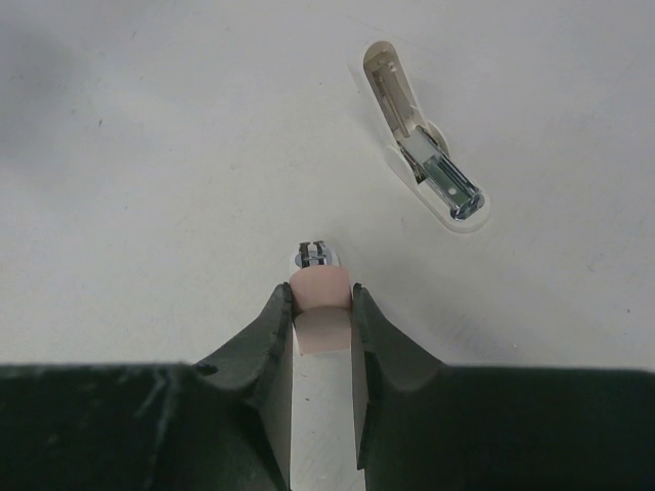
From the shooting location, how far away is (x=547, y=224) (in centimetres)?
20.6

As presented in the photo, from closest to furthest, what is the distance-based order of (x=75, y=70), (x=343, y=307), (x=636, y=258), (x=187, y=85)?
(x=343, y=307) → (x=636, y=258) → (x=187, y=85) → (x=75, y=70)

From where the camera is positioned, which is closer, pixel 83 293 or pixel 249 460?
pixel 249 460

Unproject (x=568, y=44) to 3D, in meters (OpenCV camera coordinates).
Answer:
(0.144, -0.123, 0.237)

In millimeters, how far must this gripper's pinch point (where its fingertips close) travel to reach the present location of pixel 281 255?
92

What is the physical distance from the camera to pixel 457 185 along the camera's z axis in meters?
0.206

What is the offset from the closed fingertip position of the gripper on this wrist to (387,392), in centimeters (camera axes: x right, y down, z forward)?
(1.1, 0.7, -8.2)

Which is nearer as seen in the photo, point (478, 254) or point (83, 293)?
point (478, 254)

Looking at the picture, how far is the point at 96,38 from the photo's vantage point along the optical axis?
0.355 meters

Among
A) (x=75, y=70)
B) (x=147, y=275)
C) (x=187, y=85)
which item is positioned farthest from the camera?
(x=75, y=70)

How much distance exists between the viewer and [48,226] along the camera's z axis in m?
0.291

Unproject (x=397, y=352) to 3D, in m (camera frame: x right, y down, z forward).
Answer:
(0.015, 0.023, 0.086)

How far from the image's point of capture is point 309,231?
0.237 meters

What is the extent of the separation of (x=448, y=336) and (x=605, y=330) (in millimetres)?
70

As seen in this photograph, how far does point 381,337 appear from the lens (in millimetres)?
96

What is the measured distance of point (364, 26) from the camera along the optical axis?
282mm

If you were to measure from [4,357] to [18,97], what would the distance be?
23.6cm

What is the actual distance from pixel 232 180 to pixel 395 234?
0.115m

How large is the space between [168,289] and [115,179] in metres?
0.105

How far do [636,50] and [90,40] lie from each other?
0.419 meters

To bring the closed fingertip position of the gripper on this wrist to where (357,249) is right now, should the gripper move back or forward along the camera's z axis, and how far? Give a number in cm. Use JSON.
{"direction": "forward", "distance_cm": 7.7}

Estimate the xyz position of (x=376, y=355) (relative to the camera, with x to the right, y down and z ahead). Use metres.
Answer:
(0.010, 0.023, 0.085)

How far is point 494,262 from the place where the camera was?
20.5 cm

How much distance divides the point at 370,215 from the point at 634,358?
0.468ft

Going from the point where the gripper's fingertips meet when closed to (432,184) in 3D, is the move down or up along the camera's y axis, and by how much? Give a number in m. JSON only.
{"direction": "up", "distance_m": 0.052}

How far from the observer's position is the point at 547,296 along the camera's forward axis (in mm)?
194

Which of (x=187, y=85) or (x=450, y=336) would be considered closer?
(x=450, y=336)
